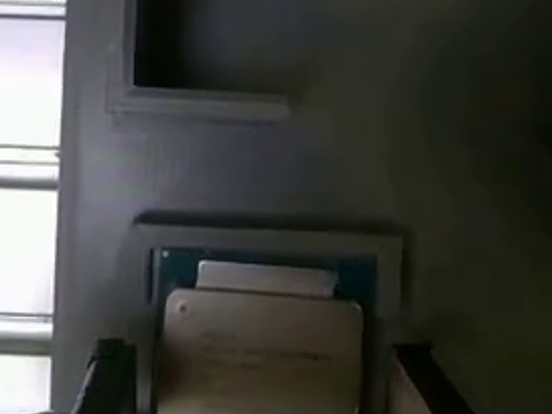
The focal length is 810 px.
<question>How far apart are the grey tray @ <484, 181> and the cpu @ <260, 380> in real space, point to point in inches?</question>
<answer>2.6</answer>
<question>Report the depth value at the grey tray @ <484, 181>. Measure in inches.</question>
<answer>7.3</answer>
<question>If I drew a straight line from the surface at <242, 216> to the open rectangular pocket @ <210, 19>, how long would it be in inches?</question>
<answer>1.7</answer>
